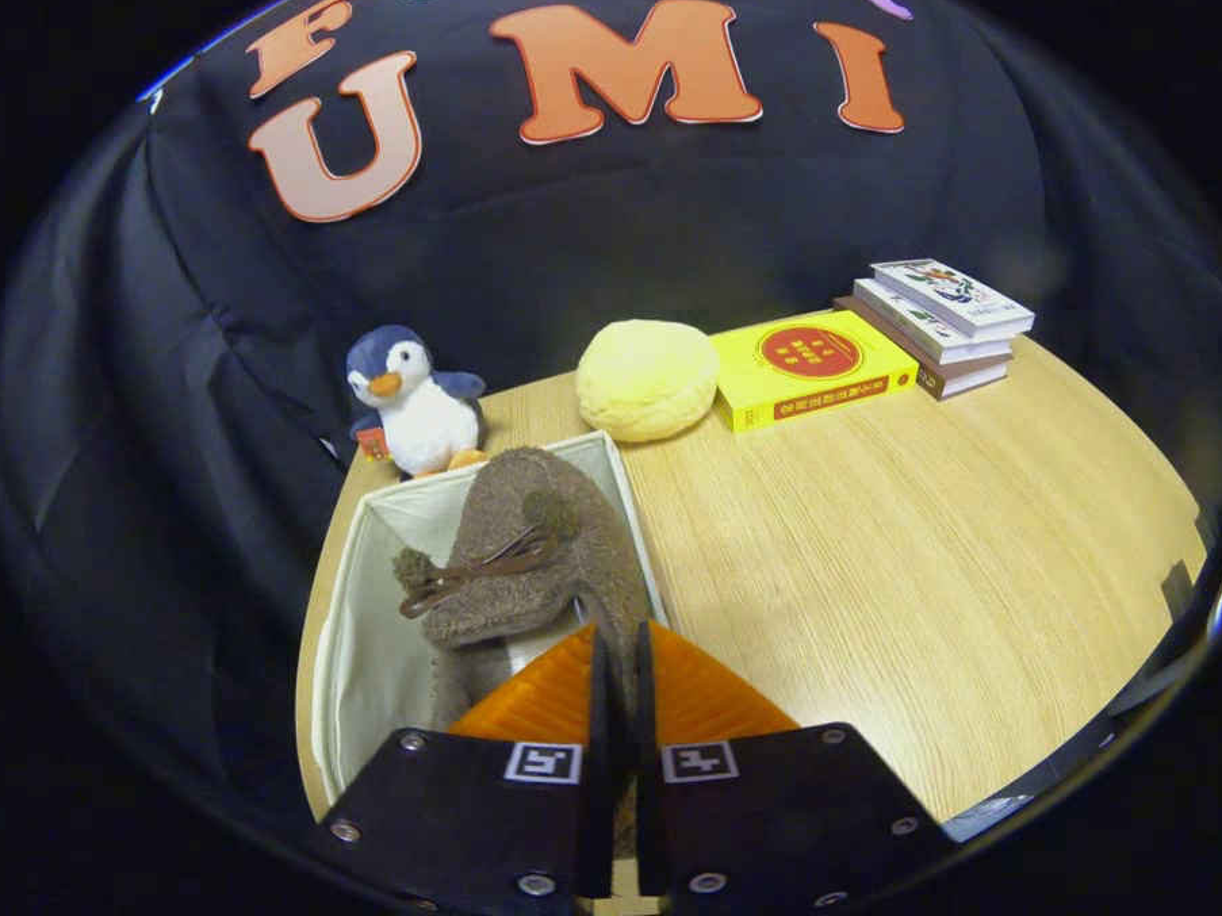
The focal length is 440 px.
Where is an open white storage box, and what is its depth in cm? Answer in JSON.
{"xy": [363, 619], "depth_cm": 22.5}
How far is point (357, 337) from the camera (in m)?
0.681
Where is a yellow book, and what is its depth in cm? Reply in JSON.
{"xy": [811, 367], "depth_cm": 50.8}
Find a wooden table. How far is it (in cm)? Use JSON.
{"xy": [896, 563], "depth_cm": 32.9}
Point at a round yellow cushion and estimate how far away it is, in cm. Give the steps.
Position in the image: (648, 378)
Opposite edges: (575, 382), (719, 382)
Size in pixels = 719 - 575 = 144 px
Physical size ≈ 15.8 cm
Distance from the camera = focal length * physical size / size in pixels = 440 * 15.8 / 144 = 48.3 cm
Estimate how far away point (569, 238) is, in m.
0.592
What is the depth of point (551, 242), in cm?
59.5
